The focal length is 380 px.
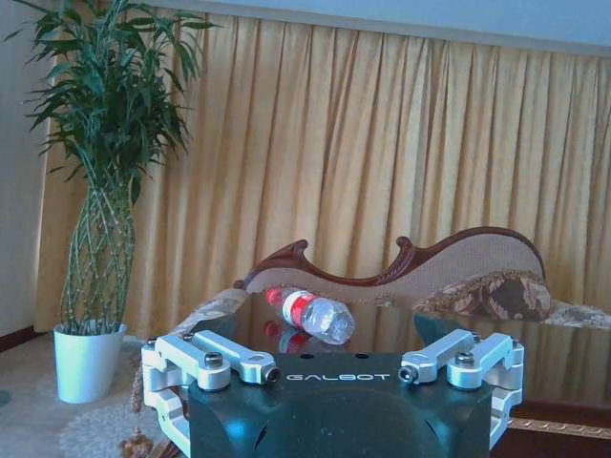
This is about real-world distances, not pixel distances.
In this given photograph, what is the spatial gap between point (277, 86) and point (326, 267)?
1.292 metres

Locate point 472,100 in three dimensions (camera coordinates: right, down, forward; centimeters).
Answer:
(115.5, -93.4, 261.4)

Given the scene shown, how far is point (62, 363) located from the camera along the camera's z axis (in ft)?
5.931

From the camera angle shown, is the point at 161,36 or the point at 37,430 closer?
the point at 37,430

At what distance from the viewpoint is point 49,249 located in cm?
255.1

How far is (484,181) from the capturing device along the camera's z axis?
2621mm

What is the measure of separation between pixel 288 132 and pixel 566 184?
1.997m

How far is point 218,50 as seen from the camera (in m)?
2.554

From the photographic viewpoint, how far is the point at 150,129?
186.8cm

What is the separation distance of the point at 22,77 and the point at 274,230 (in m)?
1.806

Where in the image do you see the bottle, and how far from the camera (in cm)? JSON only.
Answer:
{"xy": [309, 314], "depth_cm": 59.0}

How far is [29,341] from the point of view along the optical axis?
2.478 metres

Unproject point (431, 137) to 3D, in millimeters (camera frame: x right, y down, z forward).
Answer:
(872, -672, 2614)

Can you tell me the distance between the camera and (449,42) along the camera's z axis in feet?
8.503

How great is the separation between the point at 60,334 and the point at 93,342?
15.0cm

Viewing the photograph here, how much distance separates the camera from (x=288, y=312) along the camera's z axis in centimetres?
62.8

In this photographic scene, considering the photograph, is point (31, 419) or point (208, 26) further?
point (208, 26)

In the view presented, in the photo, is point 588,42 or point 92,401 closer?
point 92,401
